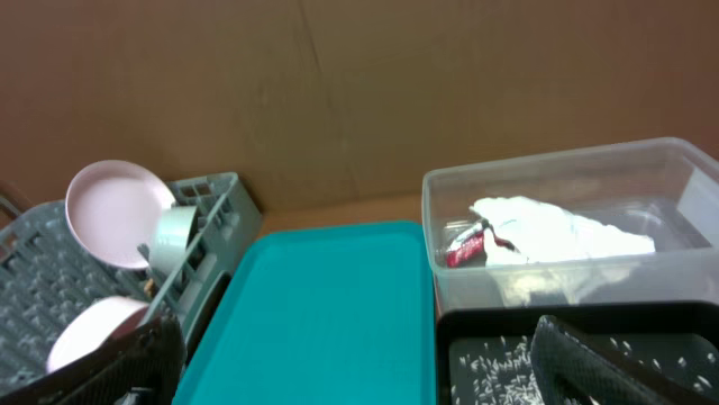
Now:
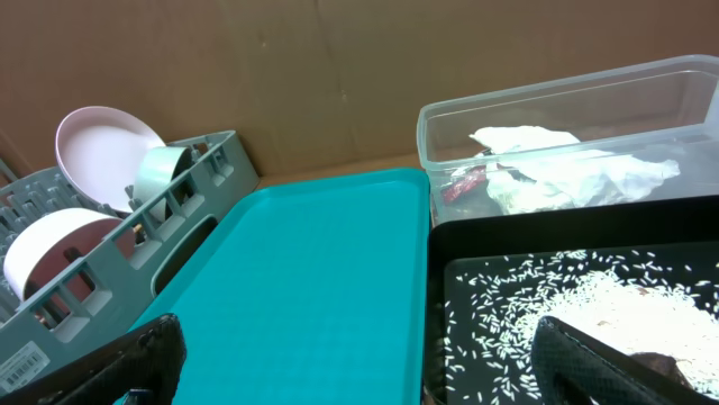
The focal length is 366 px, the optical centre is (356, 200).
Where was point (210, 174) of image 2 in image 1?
[218, 227]
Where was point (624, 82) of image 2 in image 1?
[611, 158]
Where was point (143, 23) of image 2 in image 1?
[137, 73]
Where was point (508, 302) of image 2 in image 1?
[505, 390]
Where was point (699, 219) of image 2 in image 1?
[668, 317]
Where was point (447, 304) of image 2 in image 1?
[453, 389]
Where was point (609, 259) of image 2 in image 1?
hidden
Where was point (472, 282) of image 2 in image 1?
[474, 366]
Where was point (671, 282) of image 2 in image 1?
hidden
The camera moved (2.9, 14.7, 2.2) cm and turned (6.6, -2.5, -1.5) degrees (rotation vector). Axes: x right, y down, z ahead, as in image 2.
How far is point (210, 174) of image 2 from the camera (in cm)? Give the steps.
Match in image 1: (218, 227)
Lens distortion: small
Without the rotation = (218, 227) rotated by (-6.6, 2.5, 1.5) degrees = (233, 266)
Disparity in y = 266 - 174 = 92 px
Pixels from centre = 266 - 200 = 66 px
Depth = (focal length × move down - pixels from centre × move ahead) / disparity = (366 × 14.7 - 66 × 2.2) / 92 = (5380.2 - 145.2) / 92 = 5235 / 92 = 56.9 cm
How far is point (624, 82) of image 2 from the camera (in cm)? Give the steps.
Match in image 1: (611, 158)
Lens distortion: small
Without the rotation = (611, 158) rotated by (-6.6, 2.5, 1.5) degrees = (634, 207)
Disparity in y = 207 - 82 = 125 px
Pixels from centre = 207 - 200 = 7 px
Depth = (focal length × move down - pixels from centre × move ahead) / disparity = (366 × 14.7 - 7 × 2.2) / 125 = (5380.2 - 15.4) / 125 = 5364.8 / 125 = 42.9 cm
